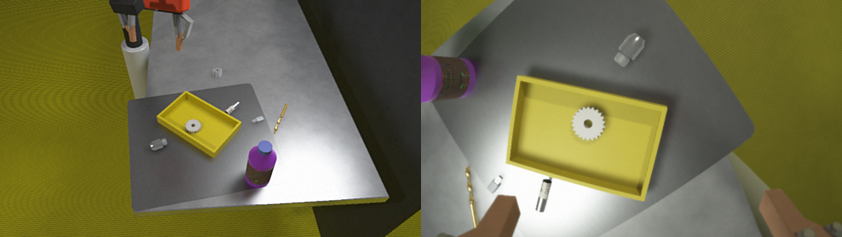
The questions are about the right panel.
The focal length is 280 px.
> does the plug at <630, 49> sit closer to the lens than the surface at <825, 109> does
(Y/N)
Y
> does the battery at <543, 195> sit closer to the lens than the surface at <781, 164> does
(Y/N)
Y
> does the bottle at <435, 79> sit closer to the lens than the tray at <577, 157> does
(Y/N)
Y
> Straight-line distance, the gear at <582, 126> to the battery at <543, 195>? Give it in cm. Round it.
12 cm
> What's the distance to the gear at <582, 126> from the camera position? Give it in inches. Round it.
14 in
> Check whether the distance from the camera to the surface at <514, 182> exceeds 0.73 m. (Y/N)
N
